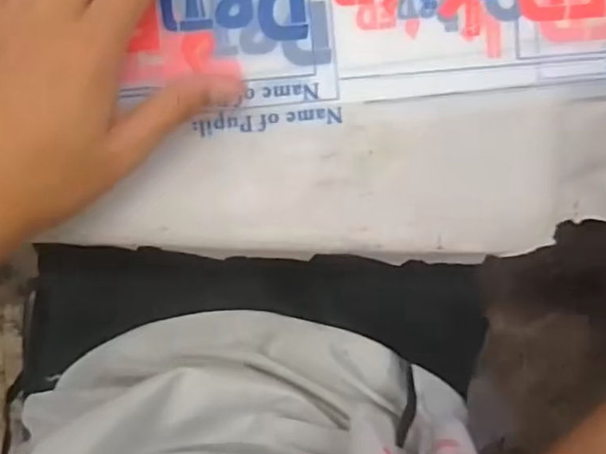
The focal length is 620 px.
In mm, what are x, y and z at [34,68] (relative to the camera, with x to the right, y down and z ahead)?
(-113, -67, 261)

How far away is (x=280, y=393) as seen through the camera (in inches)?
15.83

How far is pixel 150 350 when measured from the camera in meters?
0.454

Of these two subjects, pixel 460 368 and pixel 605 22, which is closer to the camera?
pixel 605 22

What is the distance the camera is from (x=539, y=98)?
0.343 meters

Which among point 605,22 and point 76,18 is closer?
point 76,18

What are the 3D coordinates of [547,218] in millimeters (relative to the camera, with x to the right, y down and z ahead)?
(140, -5, 353)

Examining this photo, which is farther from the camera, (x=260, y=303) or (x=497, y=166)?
(x=260, y=303)

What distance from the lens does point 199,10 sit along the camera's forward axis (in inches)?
12.63

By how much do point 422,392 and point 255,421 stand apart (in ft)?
0.442

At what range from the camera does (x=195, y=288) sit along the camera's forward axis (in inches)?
20.39

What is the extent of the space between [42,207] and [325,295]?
0.914 feet

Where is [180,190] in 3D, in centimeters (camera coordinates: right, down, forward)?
(-6.6, -2.0, 33.5)

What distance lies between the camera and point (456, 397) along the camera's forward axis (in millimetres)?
499

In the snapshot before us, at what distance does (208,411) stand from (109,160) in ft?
0.579

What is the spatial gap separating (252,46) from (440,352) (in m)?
0.342

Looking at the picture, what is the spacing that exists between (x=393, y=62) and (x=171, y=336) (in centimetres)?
26.1

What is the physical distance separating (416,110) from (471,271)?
257mm

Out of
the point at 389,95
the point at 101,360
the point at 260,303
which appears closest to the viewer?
the point at 389,95

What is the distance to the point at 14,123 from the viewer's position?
262mm

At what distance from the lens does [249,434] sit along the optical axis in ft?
1.303

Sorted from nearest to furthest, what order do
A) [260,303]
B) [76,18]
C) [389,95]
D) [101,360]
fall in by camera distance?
[76,18] → [389,95] → [101,360] → [260,303]

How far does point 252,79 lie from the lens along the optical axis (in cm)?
32.8
